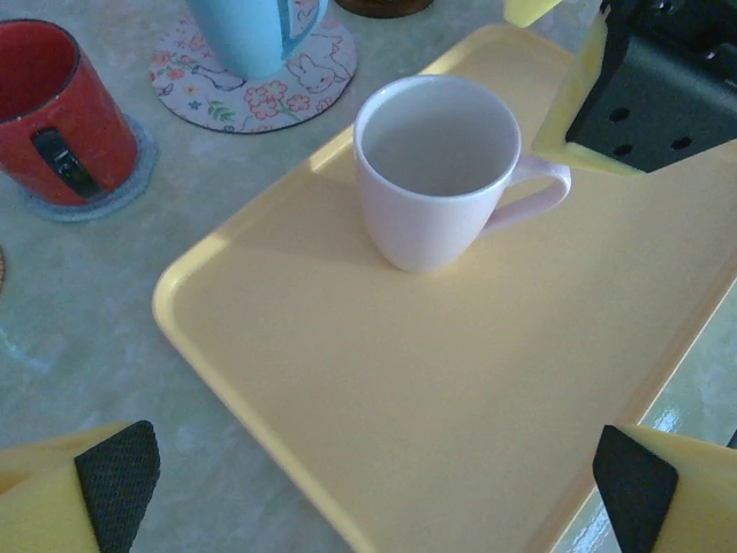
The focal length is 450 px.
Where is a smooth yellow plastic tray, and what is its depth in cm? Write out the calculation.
Pixel: (435, 406)
Edges: (163, 331), (682, 355)
Span in the image = √((682 − 163)² + (355 − 331)²) = 520 px
Real span ≈ 31.3 cm
Distance from the camera = focal length × real span ÷ span in the image = 450 × 31.3 ÷ 520 = 27.1 cm
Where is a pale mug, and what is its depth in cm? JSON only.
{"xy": [247, 33], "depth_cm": 33.8}
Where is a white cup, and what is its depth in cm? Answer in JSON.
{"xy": [435, 138], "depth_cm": 26.8}
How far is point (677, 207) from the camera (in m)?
0.320
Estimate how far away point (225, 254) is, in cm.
30.7
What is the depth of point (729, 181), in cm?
32.9
